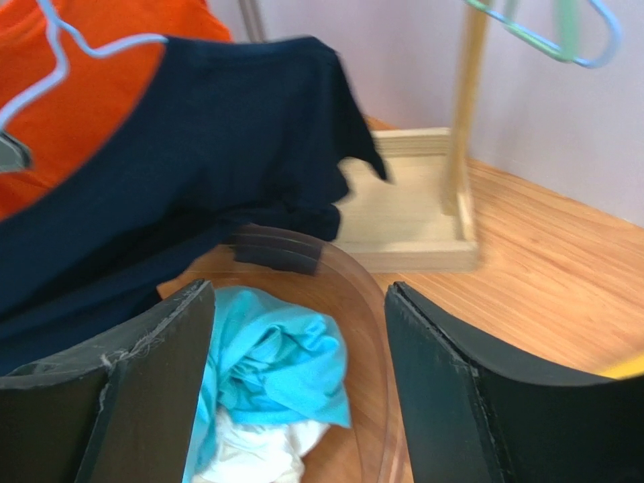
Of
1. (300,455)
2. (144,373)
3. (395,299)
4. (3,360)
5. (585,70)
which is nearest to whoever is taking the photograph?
(144,373)

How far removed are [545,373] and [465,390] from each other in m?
0.01

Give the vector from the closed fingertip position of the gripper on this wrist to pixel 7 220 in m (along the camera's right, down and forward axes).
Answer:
(-0.187, -0.030, 0.107)

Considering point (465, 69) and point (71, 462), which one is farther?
point (465, 69)

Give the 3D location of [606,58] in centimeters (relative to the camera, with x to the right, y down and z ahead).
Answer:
(31.6, -20.5, 49.5)

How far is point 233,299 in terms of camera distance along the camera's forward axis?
0.48 meters

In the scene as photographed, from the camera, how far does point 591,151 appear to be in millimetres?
584

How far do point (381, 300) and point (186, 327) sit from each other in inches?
14.29

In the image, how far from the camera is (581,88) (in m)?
0.54

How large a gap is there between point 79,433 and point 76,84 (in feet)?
1.61

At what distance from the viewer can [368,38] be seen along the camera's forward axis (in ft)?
2.28

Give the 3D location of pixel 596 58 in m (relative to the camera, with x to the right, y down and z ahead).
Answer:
(0.310, -0.208, 0.502)

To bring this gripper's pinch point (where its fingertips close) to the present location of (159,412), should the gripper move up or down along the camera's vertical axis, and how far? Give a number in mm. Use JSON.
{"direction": "down", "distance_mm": 22}

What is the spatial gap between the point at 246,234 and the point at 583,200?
486mm

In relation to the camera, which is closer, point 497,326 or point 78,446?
point 78,446

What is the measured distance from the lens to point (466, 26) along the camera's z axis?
426 mm

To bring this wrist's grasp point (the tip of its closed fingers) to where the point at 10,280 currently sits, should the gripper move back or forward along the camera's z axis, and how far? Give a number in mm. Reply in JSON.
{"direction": "forward", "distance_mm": 120}

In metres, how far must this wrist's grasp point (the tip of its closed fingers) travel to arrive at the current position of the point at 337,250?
0.36

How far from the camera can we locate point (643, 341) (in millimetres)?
522

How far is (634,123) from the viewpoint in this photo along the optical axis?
524mm

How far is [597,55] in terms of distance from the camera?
1.639 ft

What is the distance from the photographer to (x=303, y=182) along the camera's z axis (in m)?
0.40

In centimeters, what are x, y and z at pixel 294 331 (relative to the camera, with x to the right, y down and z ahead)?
(-3.1, 9.9, 47.3)

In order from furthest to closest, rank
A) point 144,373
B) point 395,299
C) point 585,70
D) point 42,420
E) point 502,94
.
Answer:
point 502,94 > point 585,70 > point 395,299 > point 144,373 > point 42,420

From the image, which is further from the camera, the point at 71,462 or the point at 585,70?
the point at 585,70

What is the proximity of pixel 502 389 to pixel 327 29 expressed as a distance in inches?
30.79

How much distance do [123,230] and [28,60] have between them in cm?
22.6
